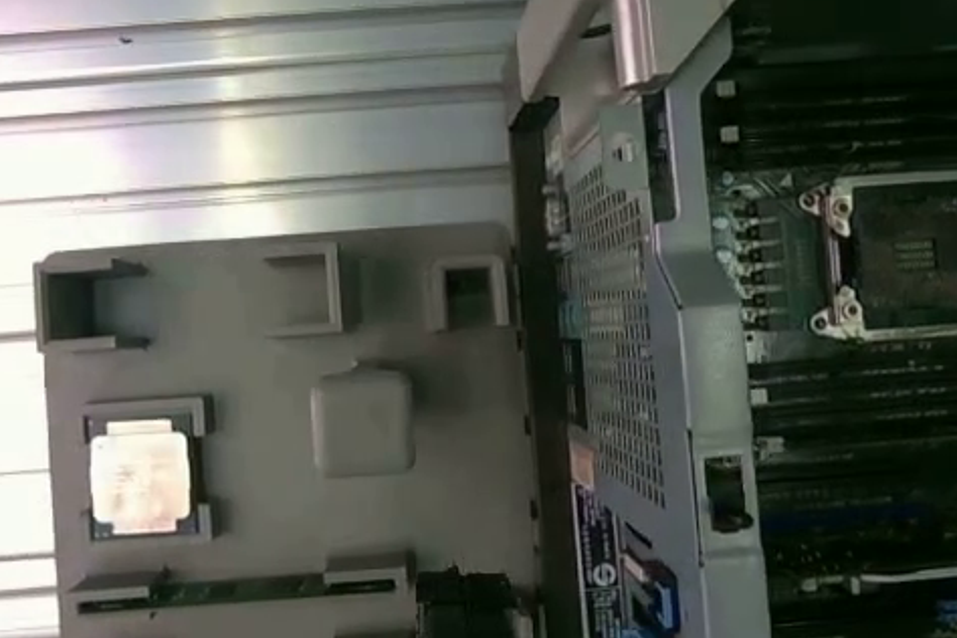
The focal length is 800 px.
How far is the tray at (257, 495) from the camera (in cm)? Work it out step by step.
Actual size ≈ 21.9 cm
Edges: (51, 483), (528, 444)
Size in pixels = √((528 - 51)² + (483 - 444)²) = 479 px
Depth = focal length · actual size / size in pixels = 800 · 21.9 / 479 = 36.6 cm
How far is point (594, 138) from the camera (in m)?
0.28
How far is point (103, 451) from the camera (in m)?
0.35
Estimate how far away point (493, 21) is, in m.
0.38
